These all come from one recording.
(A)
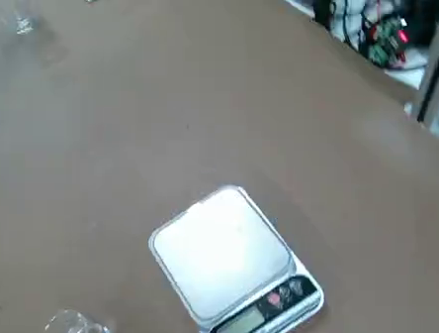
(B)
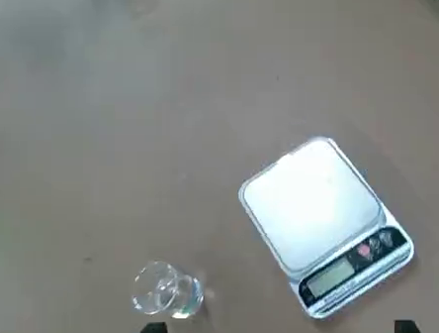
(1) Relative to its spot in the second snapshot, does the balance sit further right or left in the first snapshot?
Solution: left
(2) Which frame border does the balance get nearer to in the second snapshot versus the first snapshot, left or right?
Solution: right
